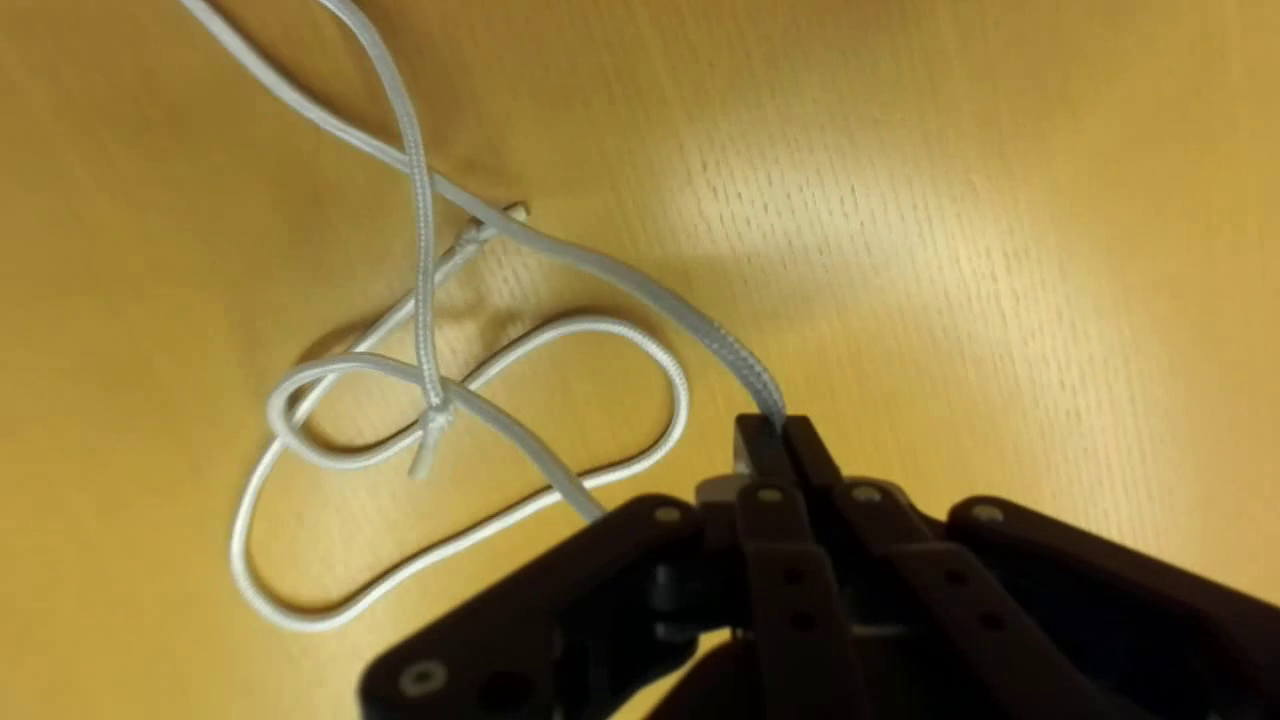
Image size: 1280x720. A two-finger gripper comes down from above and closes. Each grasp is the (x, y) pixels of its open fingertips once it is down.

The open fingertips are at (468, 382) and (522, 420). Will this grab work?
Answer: No

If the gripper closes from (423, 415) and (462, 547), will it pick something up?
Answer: No

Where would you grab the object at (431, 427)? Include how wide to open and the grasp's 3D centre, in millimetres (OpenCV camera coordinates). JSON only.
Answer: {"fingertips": [[416, 375], [559, 445]], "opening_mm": 62, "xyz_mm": [-62, 19, 292]}

